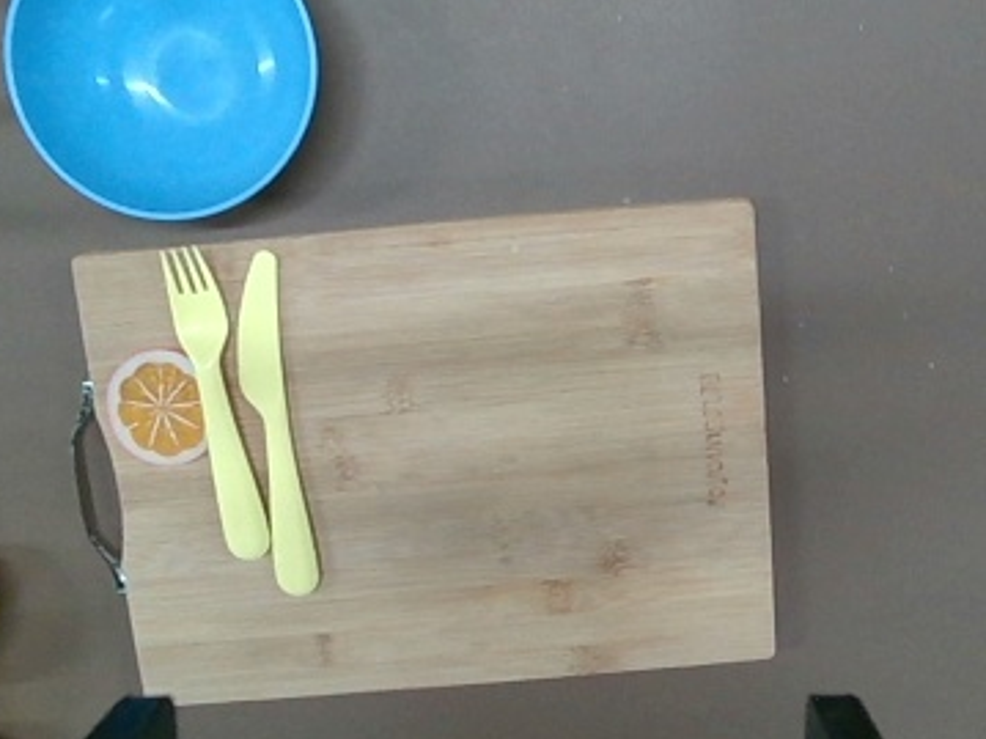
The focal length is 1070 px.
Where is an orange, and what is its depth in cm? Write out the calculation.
Position in the image: (152, 388)
Edge pixels: (146, 353), (162, 465)
Apparent size = sqrt((162 - 146)^2 + (465 - 353)^2) = 113 px
Real size ≈ 5.6 cm
Distance from the camera = focal length * real size / apparent size = 1070 * 5.6 / 113 = 53.0 cm
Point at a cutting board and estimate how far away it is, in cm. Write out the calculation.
Position in the image: (531, 394)
Edge pixels: (116, 479), (762, 429)
Apparent size = sqrt((762 - 116)^2 + (479 - 429)^2) = 648 px
Real size ≈ 32.3 cm
Distance from the camera = focal length * real size / apparent size = 1070 * 32.3 / 648 = 53.3 cm
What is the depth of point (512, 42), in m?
0.510
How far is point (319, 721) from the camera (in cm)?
56.7
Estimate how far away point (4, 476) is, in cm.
54.3
